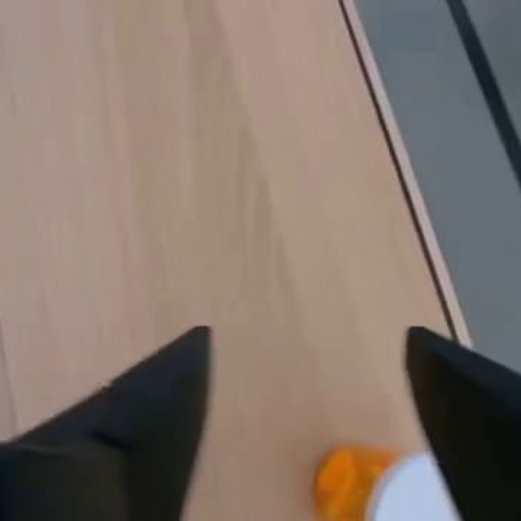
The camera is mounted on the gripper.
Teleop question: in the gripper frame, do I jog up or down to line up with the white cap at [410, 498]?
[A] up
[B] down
B
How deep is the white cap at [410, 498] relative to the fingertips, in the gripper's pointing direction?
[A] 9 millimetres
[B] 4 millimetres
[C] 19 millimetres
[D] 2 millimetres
C
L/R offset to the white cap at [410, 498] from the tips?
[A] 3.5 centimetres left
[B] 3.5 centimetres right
B
